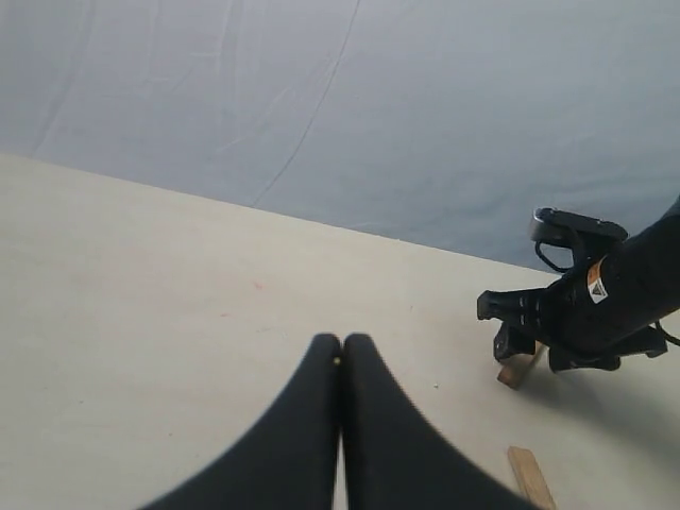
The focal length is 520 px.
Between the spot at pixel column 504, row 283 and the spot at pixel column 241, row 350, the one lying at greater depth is the spot at pixel column 504, row 283.
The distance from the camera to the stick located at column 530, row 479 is 382 millimetres.
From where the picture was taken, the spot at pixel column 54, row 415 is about 339 millimetres away.
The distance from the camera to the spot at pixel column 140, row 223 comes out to 589 millimetres.
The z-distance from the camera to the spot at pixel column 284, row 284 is 545 millimetres.
